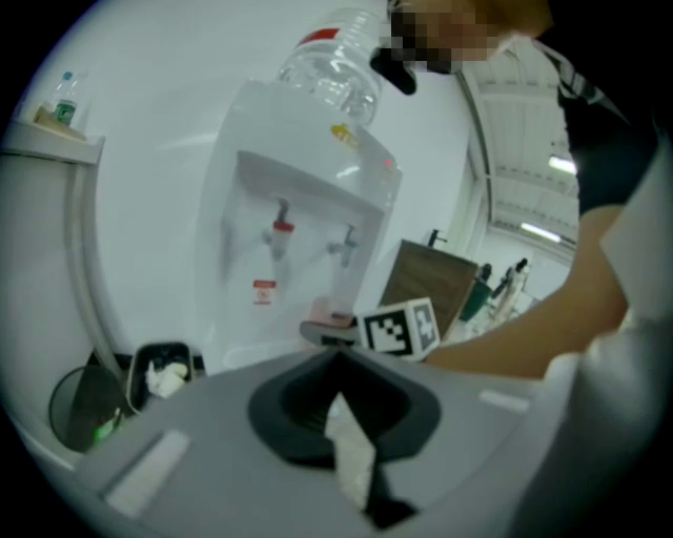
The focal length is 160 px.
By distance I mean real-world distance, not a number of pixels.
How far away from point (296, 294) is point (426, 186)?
1206 millimetres

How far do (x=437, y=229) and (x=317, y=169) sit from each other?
154.7cm

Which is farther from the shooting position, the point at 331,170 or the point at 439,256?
the point at 439,256

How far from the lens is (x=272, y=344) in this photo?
276 mm

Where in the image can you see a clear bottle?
[331,62]

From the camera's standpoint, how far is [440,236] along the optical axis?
58.28 inches

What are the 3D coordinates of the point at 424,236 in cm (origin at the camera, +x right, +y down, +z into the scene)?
(72.0, -26.4, 122.5)

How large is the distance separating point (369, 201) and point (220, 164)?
0.718 feet

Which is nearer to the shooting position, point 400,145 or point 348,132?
point 348,132

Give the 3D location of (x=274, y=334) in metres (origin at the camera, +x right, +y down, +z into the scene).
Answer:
(-0.119, 0.125, 0.274)

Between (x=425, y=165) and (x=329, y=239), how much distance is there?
1.112 meters

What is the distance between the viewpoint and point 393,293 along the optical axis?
106.7 centimetres

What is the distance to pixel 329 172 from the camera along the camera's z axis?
19.4cm

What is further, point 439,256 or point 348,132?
point 439,256

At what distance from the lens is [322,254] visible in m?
0.271

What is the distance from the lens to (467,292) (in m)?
0.725

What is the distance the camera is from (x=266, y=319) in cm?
25.4

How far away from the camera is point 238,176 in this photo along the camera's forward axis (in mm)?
152
